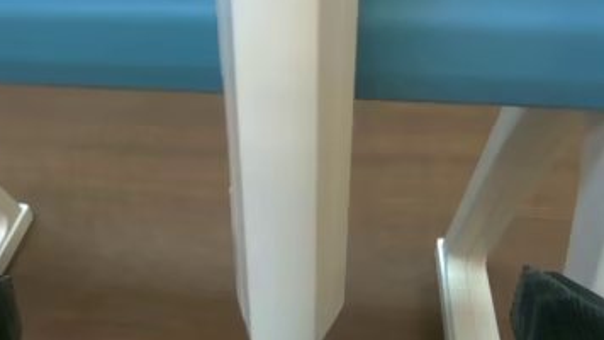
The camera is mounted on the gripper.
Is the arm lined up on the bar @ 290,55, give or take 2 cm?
no
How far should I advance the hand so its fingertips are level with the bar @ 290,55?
about 1.1 in
